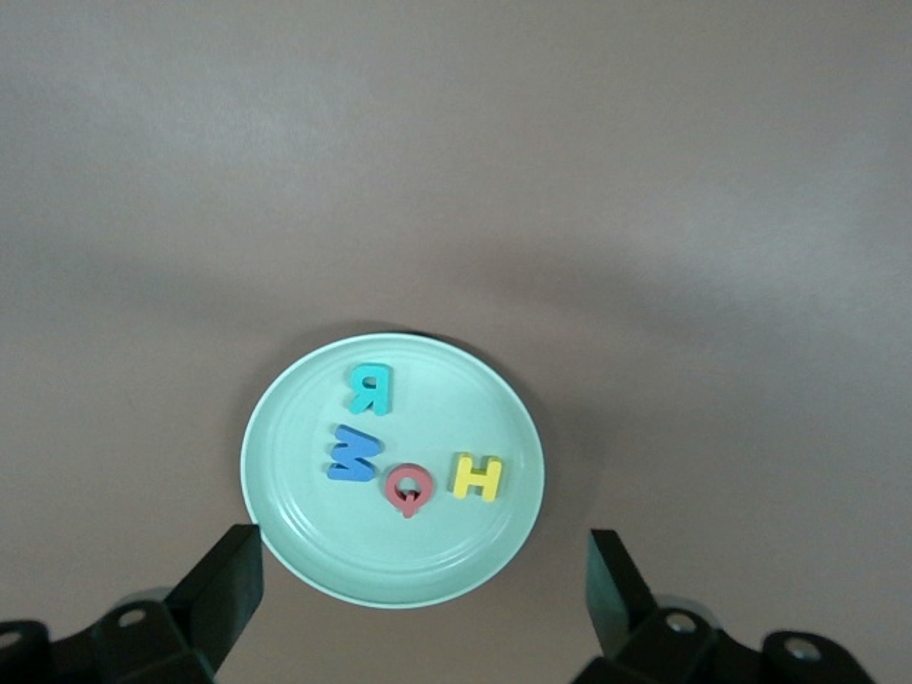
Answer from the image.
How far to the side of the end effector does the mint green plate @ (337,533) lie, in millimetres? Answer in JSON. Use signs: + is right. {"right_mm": -79}
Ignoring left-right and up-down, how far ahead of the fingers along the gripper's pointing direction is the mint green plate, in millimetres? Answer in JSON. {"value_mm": 227}
